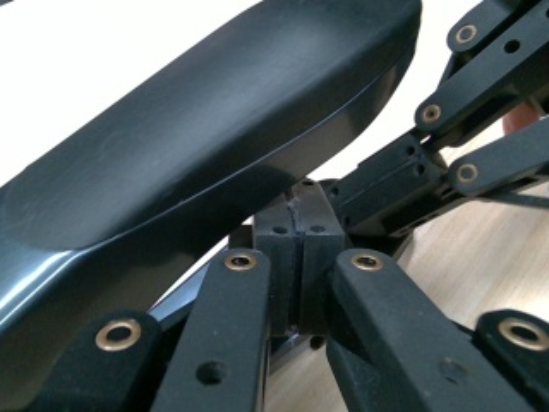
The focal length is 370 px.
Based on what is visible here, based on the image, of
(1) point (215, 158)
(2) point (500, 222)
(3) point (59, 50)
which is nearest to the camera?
(1) point (215, 158)

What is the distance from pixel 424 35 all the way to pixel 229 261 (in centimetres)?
24.2

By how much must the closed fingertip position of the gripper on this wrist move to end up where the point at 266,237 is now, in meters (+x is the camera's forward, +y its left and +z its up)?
(-0.032, 0.006, 0.001)

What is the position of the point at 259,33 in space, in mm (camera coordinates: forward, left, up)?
(82, 3, 38)

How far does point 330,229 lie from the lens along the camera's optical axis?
83 mm

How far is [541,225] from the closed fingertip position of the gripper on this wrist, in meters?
0.110

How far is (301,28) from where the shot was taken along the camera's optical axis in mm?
80

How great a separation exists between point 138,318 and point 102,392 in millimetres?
14

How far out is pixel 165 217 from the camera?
0.250ft

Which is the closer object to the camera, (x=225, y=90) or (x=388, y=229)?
(x=225, y=90)

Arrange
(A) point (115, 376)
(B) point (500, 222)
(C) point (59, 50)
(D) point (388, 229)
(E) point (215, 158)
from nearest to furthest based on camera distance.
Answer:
(A) point (115, 376), (E) point (215, 158), (D) point (388, 229), (B) point (500, 222), (C) point (59, 50)

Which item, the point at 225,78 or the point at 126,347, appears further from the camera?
the point at 225,78

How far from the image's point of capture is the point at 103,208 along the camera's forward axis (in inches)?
3.23

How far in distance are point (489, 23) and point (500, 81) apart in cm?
1.8

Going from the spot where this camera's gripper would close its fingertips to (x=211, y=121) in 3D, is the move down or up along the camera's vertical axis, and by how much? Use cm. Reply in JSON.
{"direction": "up", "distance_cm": 2.5}

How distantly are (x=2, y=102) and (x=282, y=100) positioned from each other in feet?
0.885

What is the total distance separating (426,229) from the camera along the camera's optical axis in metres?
0.157

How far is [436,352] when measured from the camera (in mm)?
51

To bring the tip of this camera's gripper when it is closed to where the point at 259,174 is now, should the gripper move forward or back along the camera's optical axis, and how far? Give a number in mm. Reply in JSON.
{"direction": "back", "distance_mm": 36}

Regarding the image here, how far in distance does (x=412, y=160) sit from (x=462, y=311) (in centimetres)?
6.5

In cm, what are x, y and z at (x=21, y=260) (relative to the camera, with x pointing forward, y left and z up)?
(8.0, 5.6, -1.2)

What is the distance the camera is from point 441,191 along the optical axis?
105 millimetres

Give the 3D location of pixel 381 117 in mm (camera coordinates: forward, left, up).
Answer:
(203, -57, 48)

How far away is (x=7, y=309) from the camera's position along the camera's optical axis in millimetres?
75

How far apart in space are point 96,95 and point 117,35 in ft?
0.274

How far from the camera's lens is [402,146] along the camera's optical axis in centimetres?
10.9

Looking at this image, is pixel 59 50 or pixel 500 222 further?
pixel 59 50
